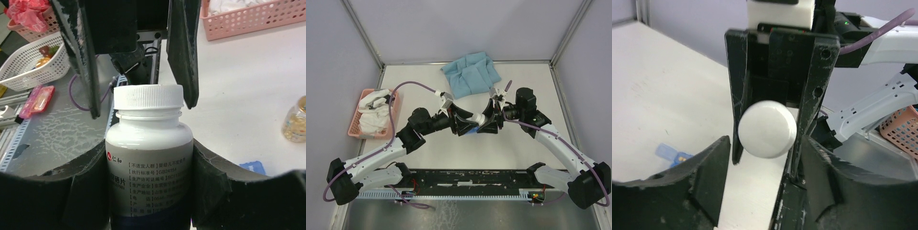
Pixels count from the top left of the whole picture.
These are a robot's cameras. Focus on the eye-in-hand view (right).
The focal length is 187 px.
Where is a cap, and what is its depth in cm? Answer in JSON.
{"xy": [767, 128], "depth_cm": 13.5}
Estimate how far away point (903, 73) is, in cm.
38.4
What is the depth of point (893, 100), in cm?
37.7
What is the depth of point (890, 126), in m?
0.77
